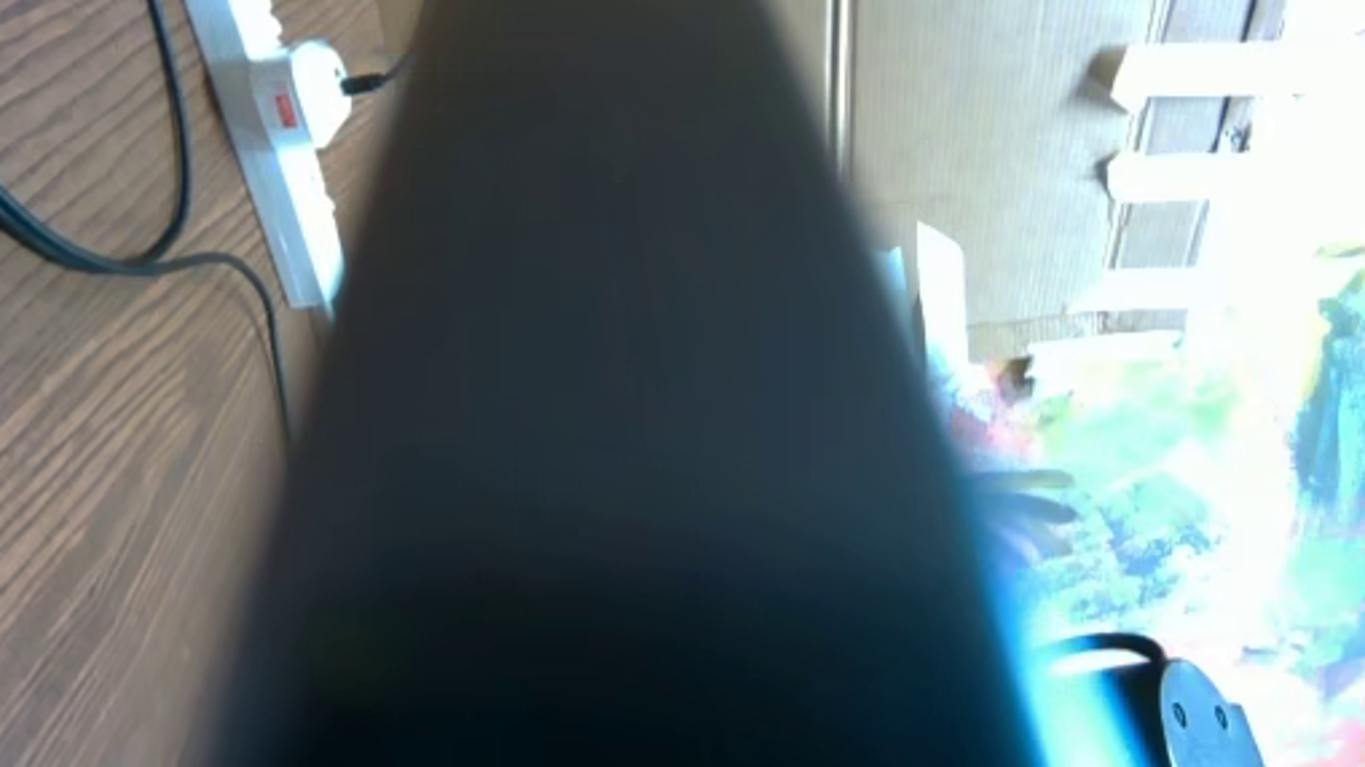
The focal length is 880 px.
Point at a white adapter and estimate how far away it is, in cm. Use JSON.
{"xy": [274, 81], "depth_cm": 44.7}
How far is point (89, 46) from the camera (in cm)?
34.8
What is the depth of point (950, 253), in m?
0.98
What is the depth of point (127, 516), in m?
0.34
